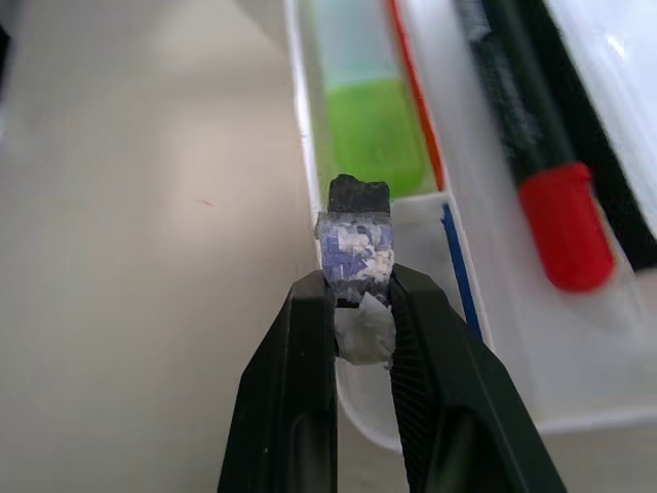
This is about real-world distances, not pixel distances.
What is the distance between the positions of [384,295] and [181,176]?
102 millimetres

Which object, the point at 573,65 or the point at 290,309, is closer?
the point at 290,309

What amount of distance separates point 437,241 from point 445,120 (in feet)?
0.151

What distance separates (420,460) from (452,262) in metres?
0.069

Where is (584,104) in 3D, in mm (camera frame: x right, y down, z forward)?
(81, -44, 123)

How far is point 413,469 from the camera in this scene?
0.230 ft

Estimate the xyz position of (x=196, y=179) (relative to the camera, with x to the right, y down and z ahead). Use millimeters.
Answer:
(-47, -25, 151)

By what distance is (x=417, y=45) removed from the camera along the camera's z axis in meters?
0.154

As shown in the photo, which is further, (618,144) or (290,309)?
(618,144)

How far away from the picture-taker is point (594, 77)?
134mm

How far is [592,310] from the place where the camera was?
0.115 metres

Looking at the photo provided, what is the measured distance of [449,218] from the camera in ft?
0.411

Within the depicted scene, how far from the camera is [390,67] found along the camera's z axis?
0.149 m

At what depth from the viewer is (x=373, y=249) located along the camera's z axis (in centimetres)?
8.5

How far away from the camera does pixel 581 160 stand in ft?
0.397

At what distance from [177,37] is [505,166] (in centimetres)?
14.1

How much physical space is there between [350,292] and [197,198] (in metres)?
0.087

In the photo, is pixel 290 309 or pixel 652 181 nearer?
pixel 290 309

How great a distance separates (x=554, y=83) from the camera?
0.126 meters

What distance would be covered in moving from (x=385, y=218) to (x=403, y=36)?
0.335 feet

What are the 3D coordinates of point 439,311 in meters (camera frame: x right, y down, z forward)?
(0.021, 0.012, 0.073)
